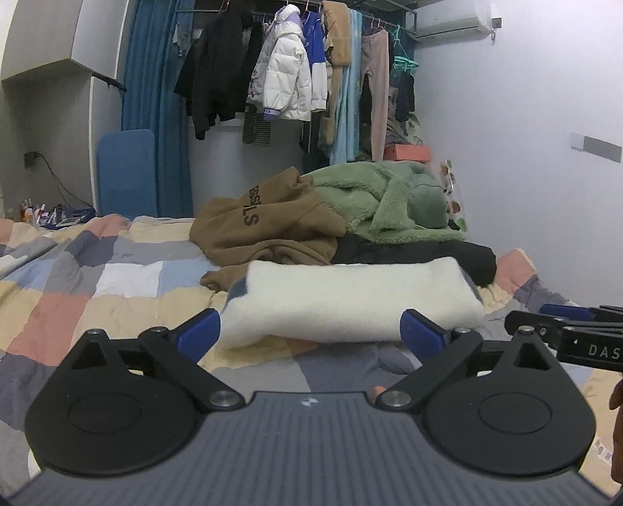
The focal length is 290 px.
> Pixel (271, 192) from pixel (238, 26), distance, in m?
1.109 m
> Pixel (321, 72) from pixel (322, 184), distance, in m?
0.897 m
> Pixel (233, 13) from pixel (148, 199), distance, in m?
1.172 m
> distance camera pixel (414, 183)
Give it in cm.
91.6 cm
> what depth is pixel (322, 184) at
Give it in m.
0.927 m
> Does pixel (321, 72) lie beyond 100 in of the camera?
No
